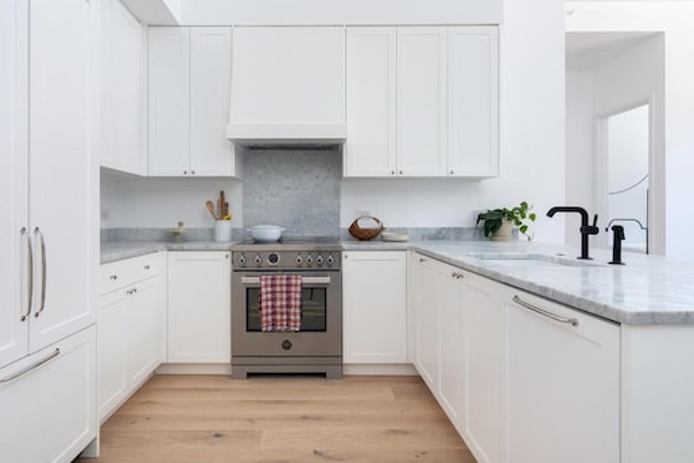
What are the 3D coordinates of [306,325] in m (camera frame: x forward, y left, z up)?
(3.00, 0.28, -0.63)

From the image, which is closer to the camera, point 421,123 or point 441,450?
point 441,450

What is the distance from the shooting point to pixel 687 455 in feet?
3.13

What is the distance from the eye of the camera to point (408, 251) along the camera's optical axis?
3051 mm

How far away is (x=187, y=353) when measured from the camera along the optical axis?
2.96 metres

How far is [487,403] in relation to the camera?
1728 mm

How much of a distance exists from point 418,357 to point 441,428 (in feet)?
2.01

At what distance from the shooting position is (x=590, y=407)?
1.08 metres

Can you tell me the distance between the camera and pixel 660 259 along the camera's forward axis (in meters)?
1.94

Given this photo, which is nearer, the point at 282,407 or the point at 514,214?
the point at 282,407

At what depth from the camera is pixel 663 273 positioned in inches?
59.9

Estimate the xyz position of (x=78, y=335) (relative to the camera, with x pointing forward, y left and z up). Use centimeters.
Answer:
(175, 109, -42)

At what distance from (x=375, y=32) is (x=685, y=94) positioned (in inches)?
166

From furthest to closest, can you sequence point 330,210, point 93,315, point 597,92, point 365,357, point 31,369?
point 597,92
point 330,210
point 365,357
point 93,315
point 31,369

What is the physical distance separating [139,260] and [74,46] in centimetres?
125

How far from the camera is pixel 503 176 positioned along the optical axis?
3.70m

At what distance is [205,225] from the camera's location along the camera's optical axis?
3.49 m

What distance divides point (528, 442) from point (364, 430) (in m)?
1.08

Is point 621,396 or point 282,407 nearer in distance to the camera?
point 621,396

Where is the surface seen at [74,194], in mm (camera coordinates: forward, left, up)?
(1671, 1066, 145)

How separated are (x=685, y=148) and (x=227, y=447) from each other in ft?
19.1

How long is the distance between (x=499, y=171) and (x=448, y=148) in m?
0.40

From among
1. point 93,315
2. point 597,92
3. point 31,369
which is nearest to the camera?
point 31,369
